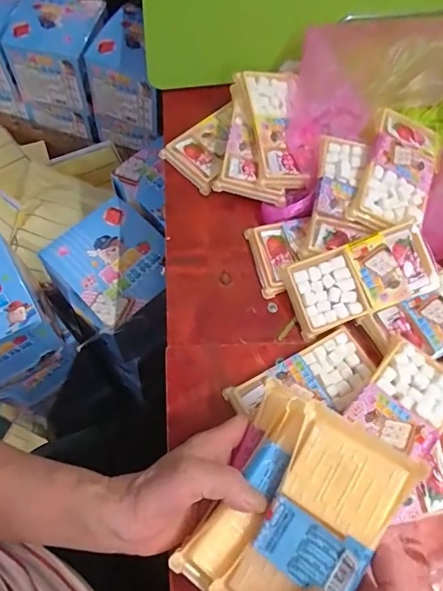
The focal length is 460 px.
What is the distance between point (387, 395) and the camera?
0.387 metres

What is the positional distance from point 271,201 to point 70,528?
1.181ft

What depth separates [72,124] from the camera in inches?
39.59

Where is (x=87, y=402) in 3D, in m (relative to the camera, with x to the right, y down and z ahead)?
(-0.280, 0.224, 0.947)

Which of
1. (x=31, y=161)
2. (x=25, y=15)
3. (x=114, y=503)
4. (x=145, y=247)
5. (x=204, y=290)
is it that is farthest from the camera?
(x=31, y=161)

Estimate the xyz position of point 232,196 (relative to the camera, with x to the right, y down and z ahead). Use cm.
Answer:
(1.1, -11.1, 51.5)

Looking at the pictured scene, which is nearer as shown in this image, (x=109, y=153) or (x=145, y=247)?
(x=145, y=247)

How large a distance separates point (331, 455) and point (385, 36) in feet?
1.497

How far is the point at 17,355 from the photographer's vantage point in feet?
1.997

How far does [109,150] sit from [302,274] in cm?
72.4

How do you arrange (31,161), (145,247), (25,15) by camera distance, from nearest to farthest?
(145,247) < (25,15) < (31,161)

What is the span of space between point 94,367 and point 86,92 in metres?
0.550

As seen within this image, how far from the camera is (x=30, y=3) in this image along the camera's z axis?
891 mm

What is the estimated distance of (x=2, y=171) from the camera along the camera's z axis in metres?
1.028

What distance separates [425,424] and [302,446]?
0.453 ft

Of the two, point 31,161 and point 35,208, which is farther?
point 31,161

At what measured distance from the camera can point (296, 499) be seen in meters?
0.291

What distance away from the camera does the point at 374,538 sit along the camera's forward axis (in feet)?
0.893

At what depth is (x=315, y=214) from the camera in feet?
1.530

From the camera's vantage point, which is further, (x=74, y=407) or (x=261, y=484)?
(x=74, y=407)

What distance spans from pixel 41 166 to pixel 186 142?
24.58 inches

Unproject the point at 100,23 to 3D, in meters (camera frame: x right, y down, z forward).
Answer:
(-0.230, -0.514, 0.872)

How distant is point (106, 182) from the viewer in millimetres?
1038
